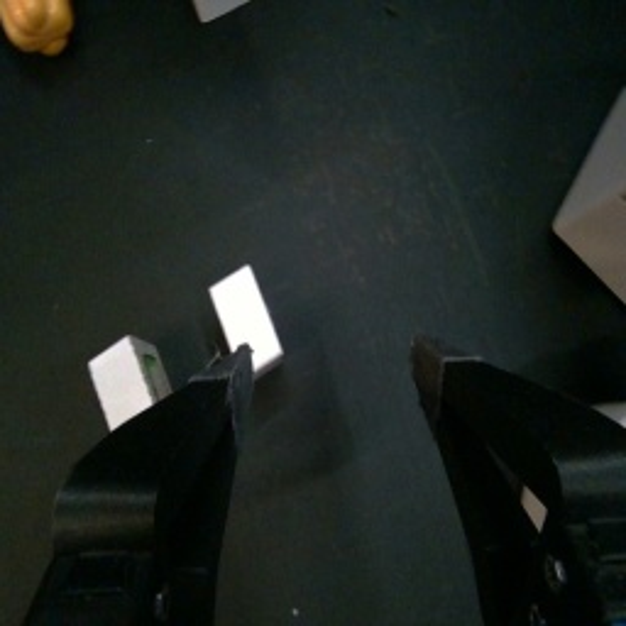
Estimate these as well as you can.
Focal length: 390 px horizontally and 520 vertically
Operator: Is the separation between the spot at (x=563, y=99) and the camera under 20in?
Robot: Yes
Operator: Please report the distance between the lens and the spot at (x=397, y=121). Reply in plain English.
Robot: In camera coordinates, the spot at (x=397, y=121) has a depth of 10.2in.
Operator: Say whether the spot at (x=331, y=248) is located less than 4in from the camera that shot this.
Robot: No
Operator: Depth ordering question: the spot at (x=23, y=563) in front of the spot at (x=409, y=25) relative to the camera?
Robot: Yes
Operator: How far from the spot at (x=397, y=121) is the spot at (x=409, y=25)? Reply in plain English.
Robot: The estimated distance from the spot at (x=397, y=121) to the spot at (x=409, y=25) is 2.3in.
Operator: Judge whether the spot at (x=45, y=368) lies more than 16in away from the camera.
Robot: No
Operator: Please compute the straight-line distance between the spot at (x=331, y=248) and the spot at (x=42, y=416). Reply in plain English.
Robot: The 3D distance between the spot at (x=331, y=248) and the spot at (x=42, y=416) comes to 7.1in.
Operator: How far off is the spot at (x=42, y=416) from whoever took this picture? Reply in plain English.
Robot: The spot at (x=42, y=416) appears at a camera distance of 8.3in.
